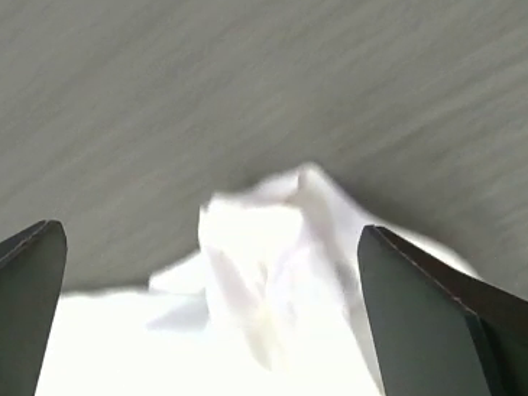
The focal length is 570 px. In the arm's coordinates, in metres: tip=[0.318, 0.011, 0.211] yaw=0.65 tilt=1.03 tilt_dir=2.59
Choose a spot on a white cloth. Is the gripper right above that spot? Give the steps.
White cloth: at (193, 393)
Going straight down, the gripper lands at: (389, 216)
Gap right in the picture ≈ -0.106 m
Gap up in the picture ≈ -0.107 m
Picture right, in the arm's axes = (cos(yaw), sin(yaw)) = (cos(0.65), sin(0.65)) = (0.796, 0.605)
Picture up, in the arm's axes = (-sin(yaw), cos(yaw)) = (-0.605, 0.796)
Move = gap right × picture right + gap up × picture up = -0.106 × (0.796, 0.605) + (-0.107) × (-0.605, 0.796) = (-0.020, -0.149) m
Goal = tip + move = (0.318, 0.011) + (-0.020, -0.149) = (0.298, -0.138) m
Length of the move = √((-0.020)² + (-0.149)²) = 0.150 m
Lined up (within 0.02 m)? 0.150 ≥ 0.02, so no
